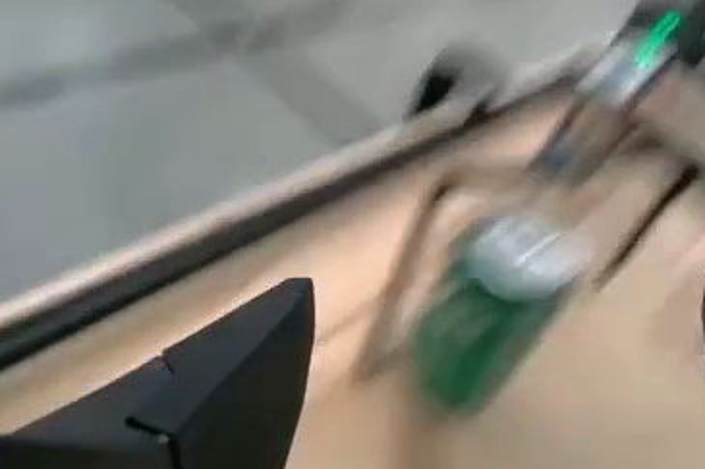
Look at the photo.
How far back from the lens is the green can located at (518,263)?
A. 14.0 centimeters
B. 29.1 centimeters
B
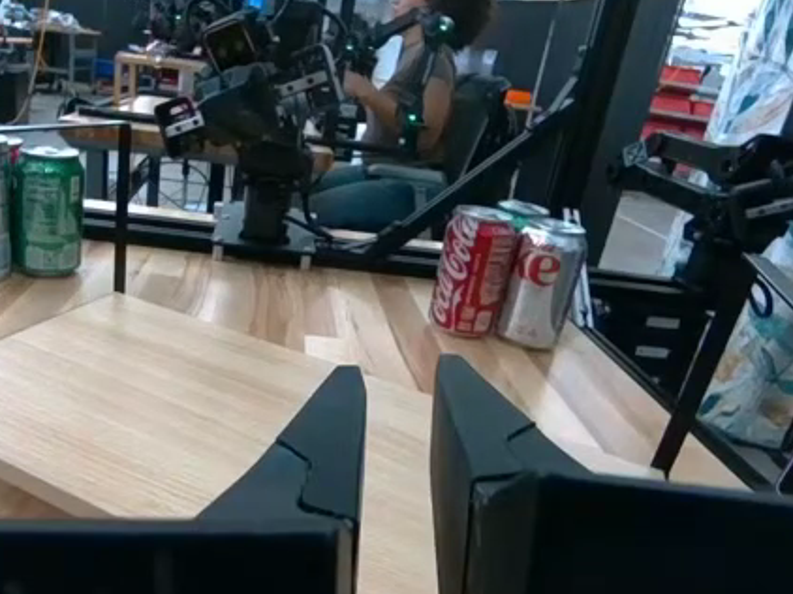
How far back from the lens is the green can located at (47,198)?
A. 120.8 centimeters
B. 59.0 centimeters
B
